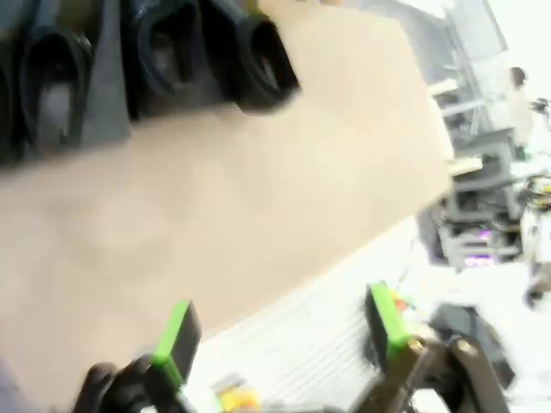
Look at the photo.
From the camera, how far is pixel (480, 231)?
=> About 2.36 m
From the camera's viewpoint, is pixel (490, 179) closer in than pixel (435, 230)? Reply YES or NO.
=> YES
Checking: how far is pixel (411, 315) from my camera right now?
=> About 0.93 m
In this picture, how far from the camera is pixel (520, 249)?
=> About 2.05 m
What distance separates pixel (411, 315) from pixel (520, 249)?
=> About 1.95 m
